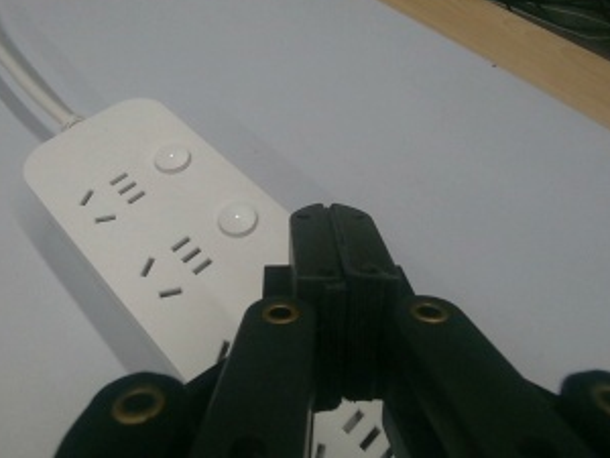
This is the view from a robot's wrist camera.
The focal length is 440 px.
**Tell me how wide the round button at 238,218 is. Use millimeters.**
14mm.

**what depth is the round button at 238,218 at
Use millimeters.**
163mm.

